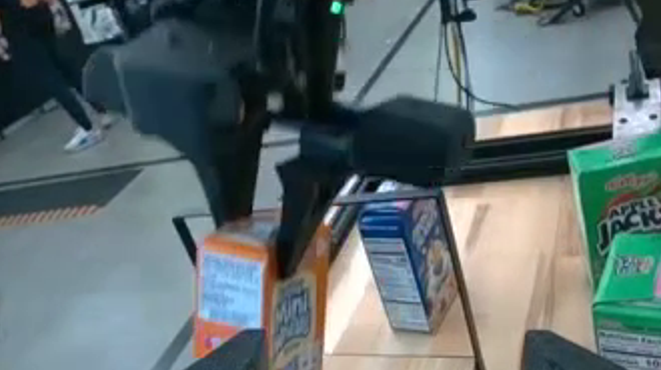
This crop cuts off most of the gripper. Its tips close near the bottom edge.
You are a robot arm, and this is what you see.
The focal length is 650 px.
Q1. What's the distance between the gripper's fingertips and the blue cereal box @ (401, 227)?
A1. 15.4 inches

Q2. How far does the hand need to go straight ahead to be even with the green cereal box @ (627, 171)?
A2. 13.9 inches

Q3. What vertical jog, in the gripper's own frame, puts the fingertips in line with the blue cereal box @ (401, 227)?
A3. Down: 4.0 inches

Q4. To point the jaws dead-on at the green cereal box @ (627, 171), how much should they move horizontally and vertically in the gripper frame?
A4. Right: 7.6 inches and down: 2.1 inches

